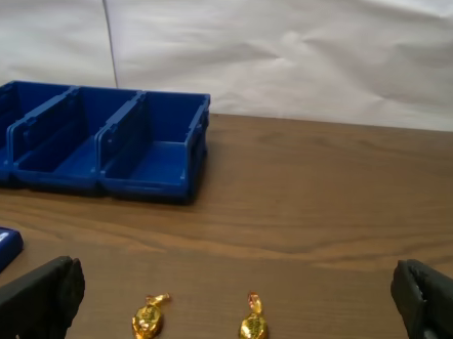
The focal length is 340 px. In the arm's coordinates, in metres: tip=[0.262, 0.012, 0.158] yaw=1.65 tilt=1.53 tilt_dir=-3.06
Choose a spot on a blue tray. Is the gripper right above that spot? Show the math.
Blue tray: at (54, 137)
Going straight down, the gripper lands: below the picture
Error right in the picture ≈ -0.238 m
Error up in the picture ≈ 0.305 m
Picture right, in the arm's axes = (cos(yaw), sin(yaw)) = (cos(1.65), sin(1.65)) = (-0.079, 0.997)
Picture up, in the arm's axes = (-sin(yaw), cos(yaw)) = (-0.997, -0.079)
Move = error right × picture right + error up × picture up = -0.238 × (-0.079, 0.997) + 0.305 × (-0.997, -0.079) = (-0.285, -0.261) m
Goal = tip + move = (0.262, 0.012) + (-0.285, -0.261) = (-0.023, -0.249) m
Length of the move = √((-0.285)² + (-0.261)²) = 0.386 m
Lined up (within 0.02 m)? 0.386 ≥ 0.02, so no
